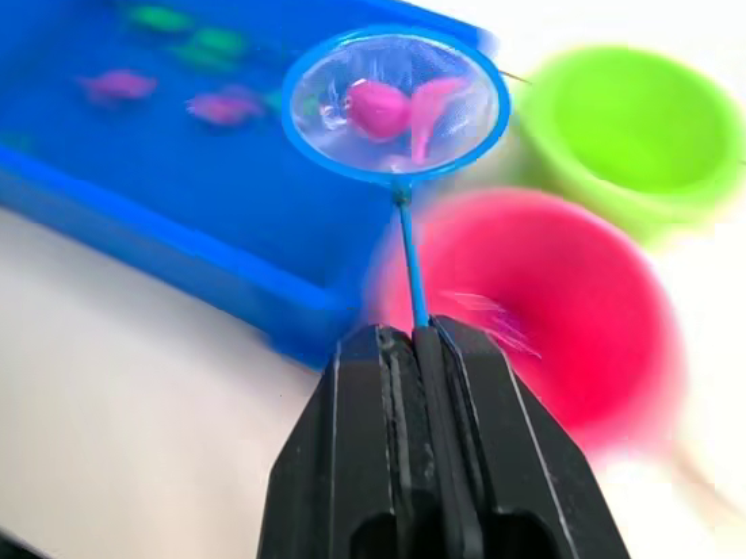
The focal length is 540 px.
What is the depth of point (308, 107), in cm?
18.9
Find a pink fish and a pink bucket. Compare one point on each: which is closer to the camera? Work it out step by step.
Pink fish: pixel (117, 85), depth ≈ 33.2 cm
Pink bucket: pixel (574, 282), depth ≈ 23.3 cm
Depths: 23.3 < 33.2
Closer to the camera: pink bucket
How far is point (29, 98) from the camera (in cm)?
32.6
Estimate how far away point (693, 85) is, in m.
0.279
